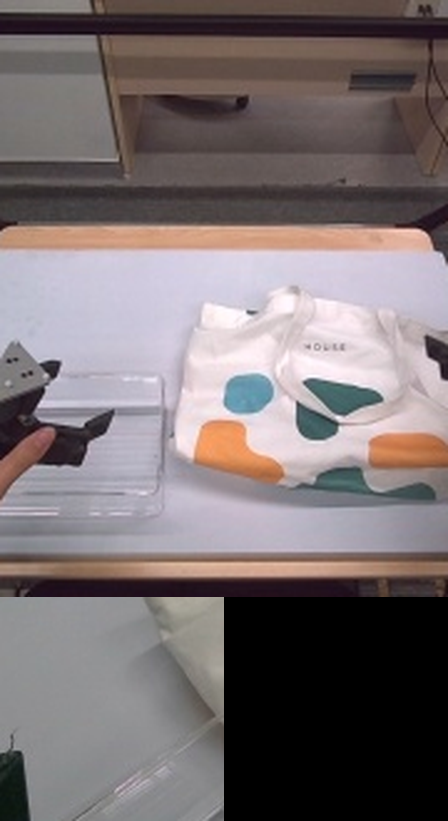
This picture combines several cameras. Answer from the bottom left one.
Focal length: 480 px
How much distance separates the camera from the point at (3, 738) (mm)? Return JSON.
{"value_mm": 333}
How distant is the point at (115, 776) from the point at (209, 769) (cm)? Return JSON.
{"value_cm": 6}
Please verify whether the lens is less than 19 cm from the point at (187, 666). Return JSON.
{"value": false}
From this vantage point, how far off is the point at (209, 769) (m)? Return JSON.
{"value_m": 0.29}
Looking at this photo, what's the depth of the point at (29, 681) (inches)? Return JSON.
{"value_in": 15}
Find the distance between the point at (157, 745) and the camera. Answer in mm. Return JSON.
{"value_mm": 306}
